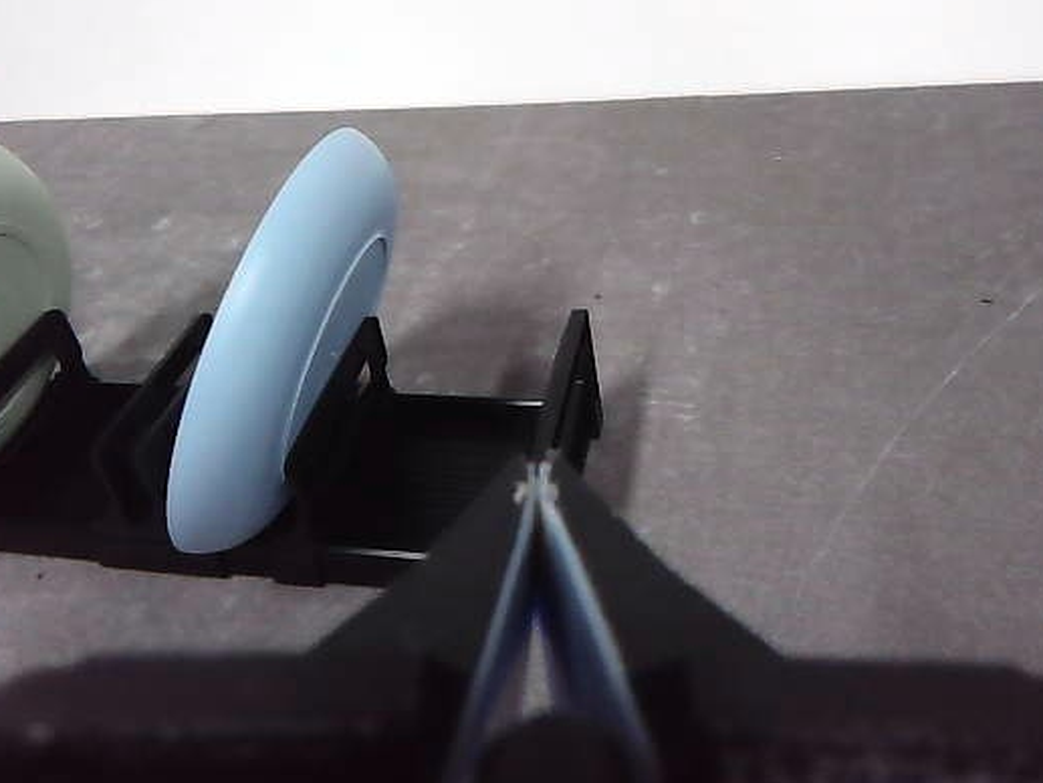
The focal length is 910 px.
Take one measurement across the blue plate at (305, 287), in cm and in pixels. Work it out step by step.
Real span ≈ 18.1 cm
Opposite edges: (185, 549), (372, 145)
Span in pixels = √((372 − 185)² + (549 − 145)²) = 445 px
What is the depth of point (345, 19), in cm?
80.7
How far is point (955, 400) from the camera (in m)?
0.465
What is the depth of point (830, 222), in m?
0.605
